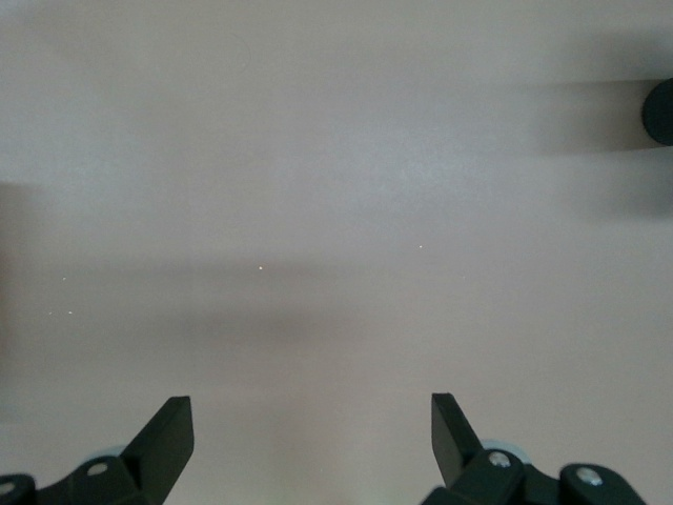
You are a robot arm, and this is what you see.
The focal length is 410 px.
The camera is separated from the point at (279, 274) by 63.0 cm.
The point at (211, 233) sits 62.5 cm from the camera.
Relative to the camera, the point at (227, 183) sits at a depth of 61.5 cm.
